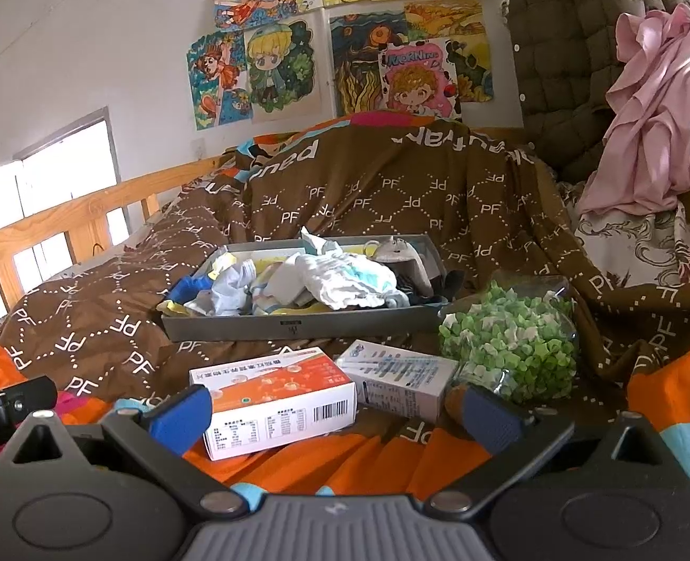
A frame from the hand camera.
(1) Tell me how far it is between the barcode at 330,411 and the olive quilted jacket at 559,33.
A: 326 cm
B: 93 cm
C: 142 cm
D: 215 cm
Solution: B
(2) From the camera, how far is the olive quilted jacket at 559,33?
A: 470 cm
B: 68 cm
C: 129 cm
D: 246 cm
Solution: B
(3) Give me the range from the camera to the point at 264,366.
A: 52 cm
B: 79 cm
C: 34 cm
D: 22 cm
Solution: C
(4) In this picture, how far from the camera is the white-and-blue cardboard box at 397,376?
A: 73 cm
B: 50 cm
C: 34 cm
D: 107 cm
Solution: C
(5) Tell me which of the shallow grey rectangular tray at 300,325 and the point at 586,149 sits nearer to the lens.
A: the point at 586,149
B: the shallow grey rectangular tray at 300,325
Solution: B
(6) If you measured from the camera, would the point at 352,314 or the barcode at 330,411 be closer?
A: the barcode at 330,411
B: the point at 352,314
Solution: A
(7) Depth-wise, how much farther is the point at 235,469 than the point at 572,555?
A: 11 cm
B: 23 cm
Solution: B
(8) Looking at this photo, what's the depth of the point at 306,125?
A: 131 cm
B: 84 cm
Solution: A
